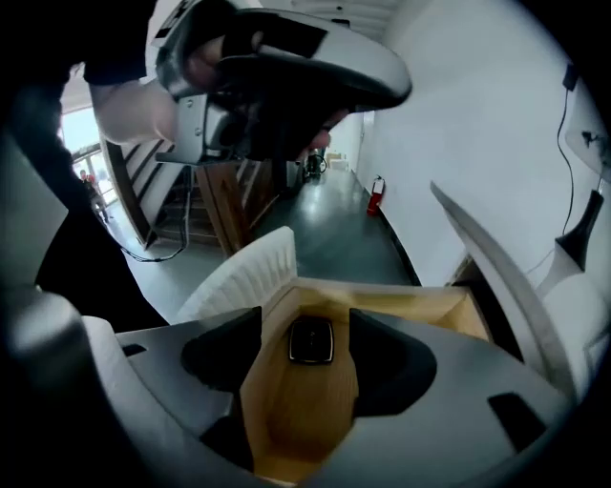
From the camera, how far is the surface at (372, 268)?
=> Approximately 1066 mm
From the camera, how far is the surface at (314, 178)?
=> Approximately 3043 mm
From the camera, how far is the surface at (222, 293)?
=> Approximately 101 mm
